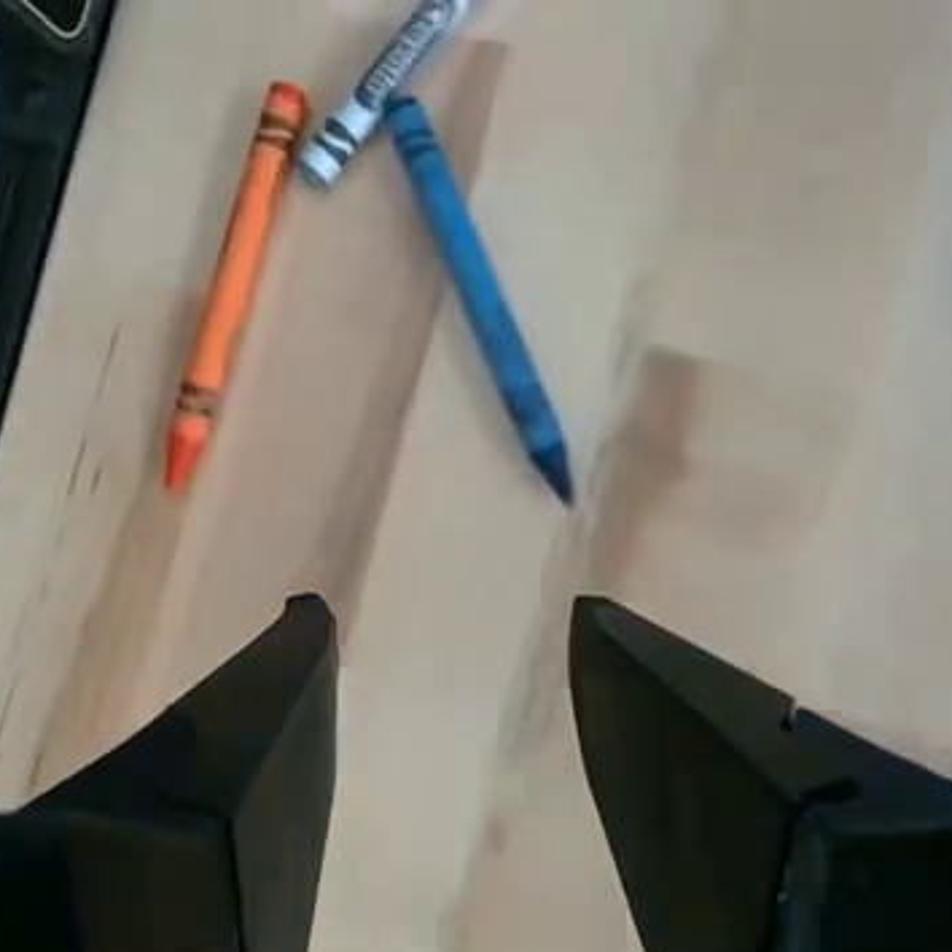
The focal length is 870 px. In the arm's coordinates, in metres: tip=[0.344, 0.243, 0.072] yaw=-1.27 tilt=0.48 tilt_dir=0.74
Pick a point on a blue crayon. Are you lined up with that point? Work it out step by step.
Blue crayon: at (407, 119)
Where the gripper would land: (514, 595)
Error right in the picture ≈ -0.021 m
Error up in the picture ≈ 0.100 m
Picture right, in the arm's axes = (cos(yaw), sin(yaw)) = (cos(-1.27), sin(-1.27)) = (0.296, -0.955)
Picture up, in the arm's axes = (-sin(yaw), cos(yaw)) = (0.955, 0.296)
Move = error right · picture right + error up · picture up = -0.021 · (0.296, -0.955) + 0.100 · (0.955, 0.296) = (0.089, 0.050) m
Target = tip + move = (0.344, 0.243) + (0.089, 0.050) = (0.433, 0.293) m
Length of the move = √(0.089² + 0.050²) = 0.102 m
Lined up (within 0.02 m)? 0.102 ≥ 0.02, so no
